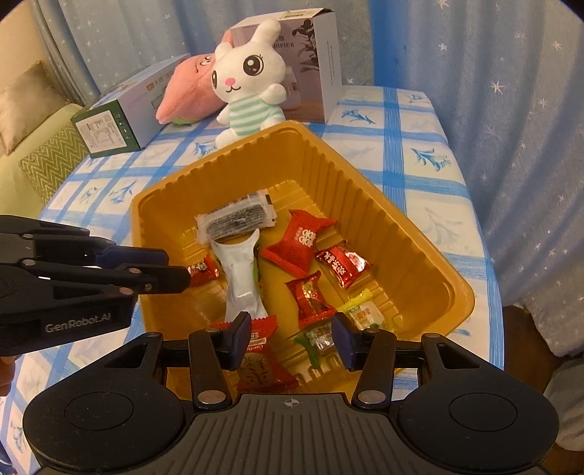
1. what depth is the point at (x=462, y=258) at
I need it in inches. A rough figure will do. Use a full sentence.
The point at (x=462, y=258) appears at a camera distance of 9 inches.
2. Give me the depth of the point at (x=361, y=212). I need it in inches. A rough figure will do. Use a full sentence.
From the look of it, the point at (x=361, y=212) is 9 inches from the camera.
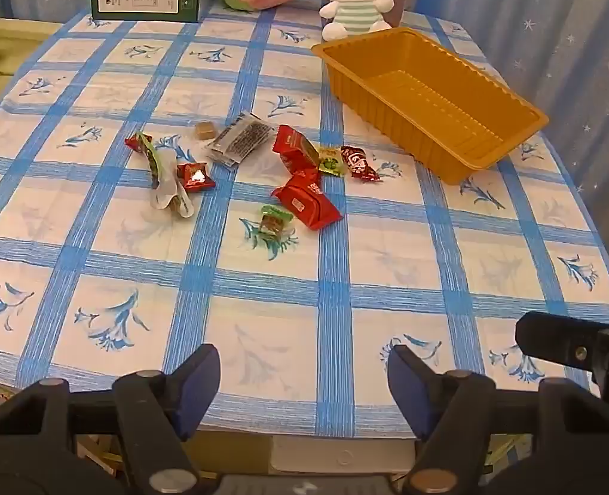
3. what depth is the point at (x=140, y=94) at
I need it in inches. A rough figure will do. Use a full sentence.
The point at (x=140, y=94) appears at a camera distance of 21 inches.
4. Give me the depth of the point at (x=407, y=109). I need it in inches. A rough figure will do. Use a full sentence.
From the look of it, the point at (x=407, y=109) is 23 inches from the camera.
